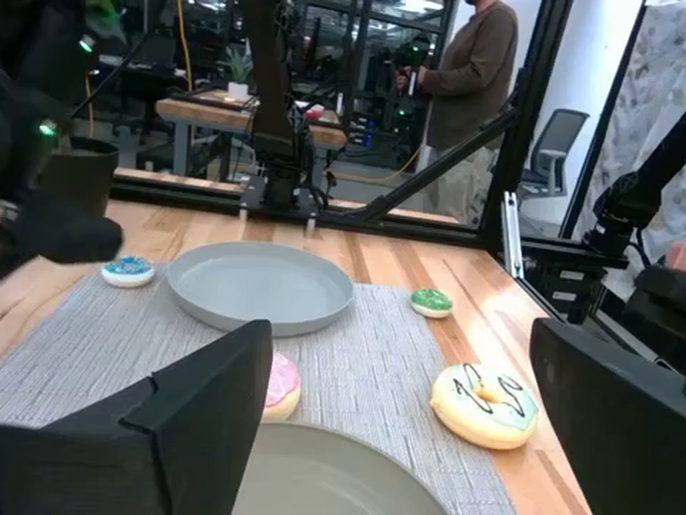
depth to the point at (227, 235) - 65.9 cm.
distance from the point at (227, 235) to the point at (23, 212) - 38.0 cm.
more remote of the point at (529, 239) and the point at (400, 376) - The point at (529, 239).
distance the point at (400, 376) to the point at (529, 239) - 54.9 cm.
deeper object, the point at (563, 128) vs the point at (156, 271) - The point at (563, 128).
the point at (642, 362) or the point at (23, 212) in front - The point at (642, 362).
Euclidean distance the point at (563, 128) to the point at (156, 271) - 357.0 cm.
